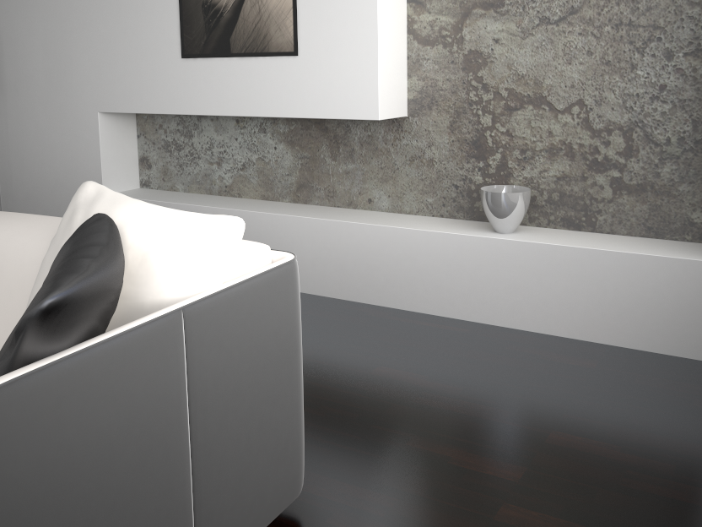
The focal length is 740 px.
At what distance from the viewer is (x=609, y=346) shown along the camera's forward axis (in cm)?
299

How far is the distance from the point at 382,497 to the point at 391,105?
1.90 m

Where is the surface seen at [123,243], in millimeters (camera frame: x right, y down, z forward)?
(-495, -44, 1636)

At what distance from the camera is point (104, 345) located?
4.27 feet

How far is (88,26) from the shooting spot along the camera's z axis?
13.6ft

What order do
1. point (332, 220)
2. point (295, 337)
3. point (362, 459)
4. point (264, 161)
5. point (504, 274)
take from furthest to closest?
point (264, 161) → point (332, 220) → point (504, 274) → point (362, 459) → point (295, 337)

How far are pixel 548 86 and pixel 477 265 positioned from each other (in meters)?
0.84

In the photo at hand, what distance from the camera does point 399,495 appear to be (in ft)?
6.69

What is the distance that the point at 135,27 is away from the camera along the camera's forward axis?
13.0ft

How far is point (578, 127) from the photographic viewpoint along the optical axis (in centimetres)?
313

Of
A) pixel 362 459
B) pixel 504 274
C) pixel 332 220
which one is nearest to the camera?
pixel 362 459

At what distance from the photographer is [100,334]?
1.38 m

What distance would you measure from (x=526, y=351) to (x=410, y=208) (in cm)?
100

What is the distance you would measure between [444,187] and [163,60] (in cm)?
166

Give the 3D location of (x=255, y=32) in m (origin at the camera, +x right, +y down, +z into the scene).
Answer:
(-0.47, -1.13, 3.54)

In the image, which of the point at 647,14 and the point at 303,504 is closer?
the point at 303,504

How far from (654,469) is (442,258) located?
139cm

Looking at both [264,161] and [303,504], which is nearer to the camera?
[303,504]

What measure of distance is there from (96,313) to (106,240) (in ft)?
0.59

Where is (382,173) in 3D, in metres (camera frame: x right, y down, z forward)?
(0.16, -0.45, 3.68)

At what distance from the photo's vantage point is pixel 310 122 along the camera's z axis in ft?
12.6

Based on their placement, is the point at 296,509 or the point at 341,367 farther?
the point at 341,367

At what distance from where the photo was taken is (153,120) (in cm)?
442
